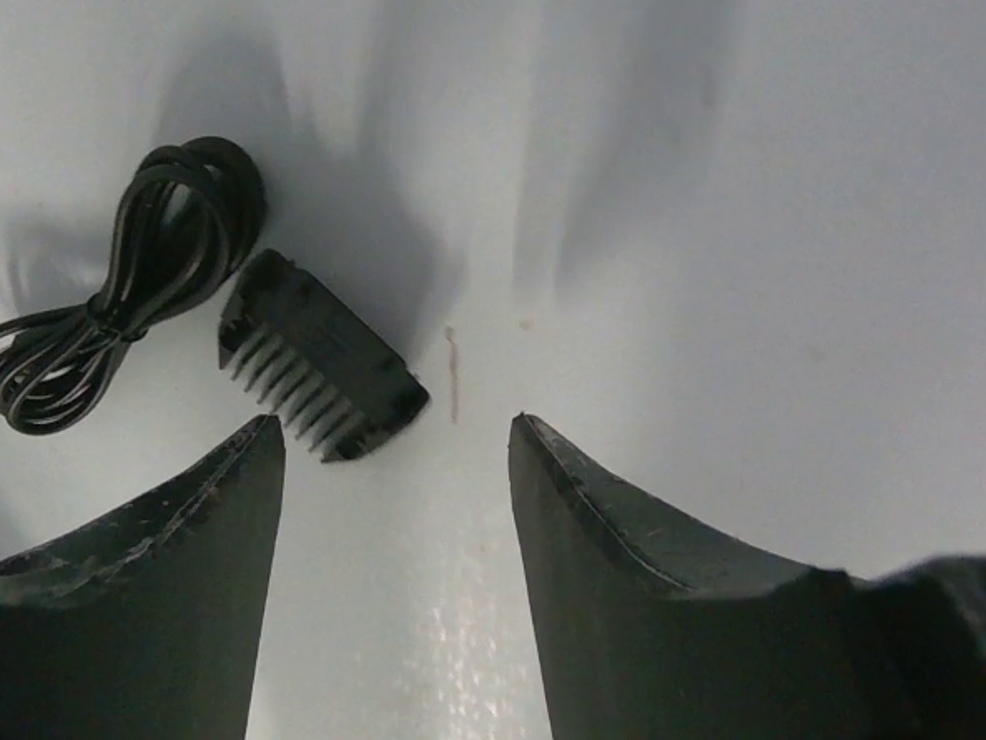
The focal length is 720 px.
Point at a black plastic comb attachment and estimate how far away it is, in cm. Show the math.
Position in the image: (306, 356)
Opposite edges: (234, 291), (390, 436)
Span in the image = √((390 − 234)² + (436 − 291)²) = 213 px
True span ≈ 5.0 cm
Depth = focal length × true span / span in the image = 720 × 5.0 / 213 = 16.9 cm
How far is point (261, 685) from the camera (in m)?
0.245
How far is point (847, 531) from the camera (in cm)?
16.0
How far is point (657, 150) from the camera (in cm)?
14.2
